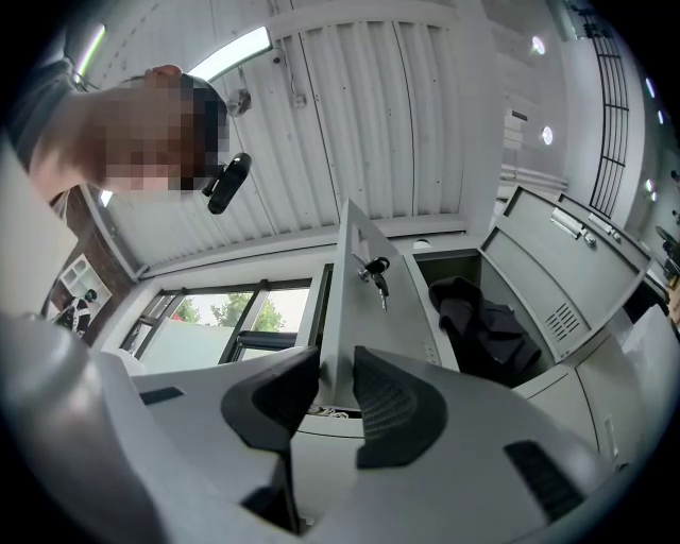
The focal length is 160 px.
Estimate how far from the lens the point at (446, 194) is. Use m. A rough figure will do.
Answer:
Approximately 1.33 m.
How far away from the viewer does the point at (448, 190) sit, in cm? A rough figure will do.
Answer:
Roughly 130 cm from the viewpoint.
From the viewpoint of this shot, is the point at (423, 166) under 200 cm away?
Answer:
Yes.
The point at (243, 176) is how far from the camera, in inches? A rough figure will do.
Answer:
I'd say 7 in.
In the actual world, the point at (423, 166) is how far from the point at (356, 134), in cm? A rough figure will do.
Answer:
I'd say 65 cm.
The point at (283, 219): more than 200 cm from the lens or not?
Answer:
No.
